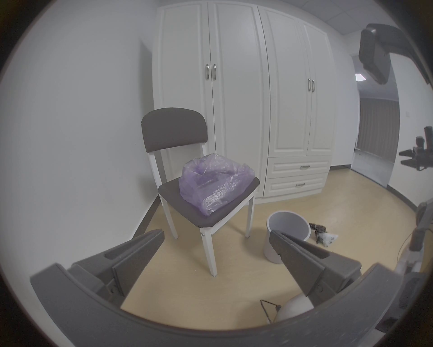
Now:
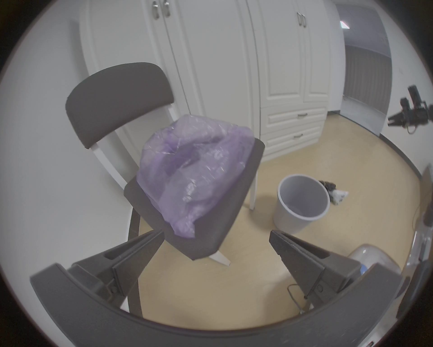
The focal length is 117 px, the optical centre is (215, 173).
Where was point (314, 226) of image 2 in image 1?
hidden
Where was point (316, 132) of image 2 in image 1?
[318, 183]
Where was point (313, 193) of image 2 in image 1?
[299, 228]
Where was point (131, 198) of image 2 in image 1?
[165, 193]
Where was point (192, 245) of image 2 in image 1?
[201, 218]
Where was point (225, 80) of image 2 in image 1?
[245, 134]
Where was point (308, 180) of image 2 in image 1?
[296, 217]
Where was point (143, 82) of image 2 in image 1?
[191, 124]
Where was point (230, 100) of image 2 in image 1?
[246, 148]
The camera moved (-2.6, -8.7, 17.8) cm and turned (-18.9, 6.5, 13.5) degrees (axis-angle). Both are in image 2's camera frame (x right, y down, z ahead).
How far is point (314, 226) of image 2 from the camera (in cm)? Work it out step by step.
Match in image 1: hidden, so can't triangulate
Depth by eye ≈ 47.9 cm
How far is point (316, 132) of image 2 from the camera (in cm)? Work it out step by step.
Match in image 1: (318, 183)
Lens distortion: too large to triangulate
Depth by eye ≈ 86.5 cm
